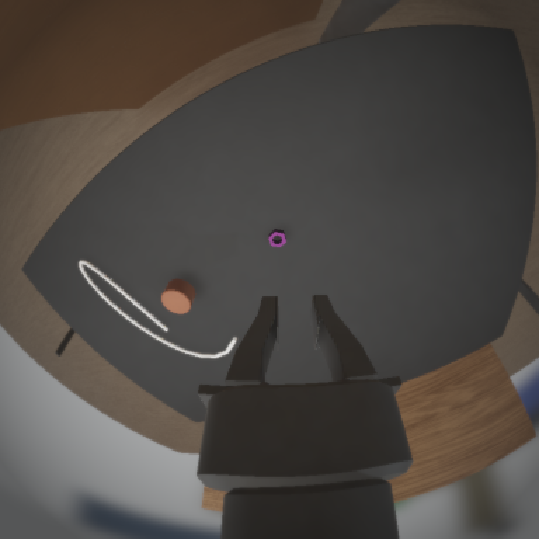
Which direction and how far sideways to align the fingertips with pixel x=440, y=111? I need it in millimetres. No need to be exact.
=> right by 151
State the distance between the gripper fingertips and the cylinder. I need it in millimetres. No need to be exact.
=> 169
Is the nut at a distance of less than 80 mm from the tips of the gripper fingers?
=> nope
Tell me the sideways offset of pixel x=254, y=121 relative to the end effector. I need it in millimetres. No need to be exact.
=> left by 32
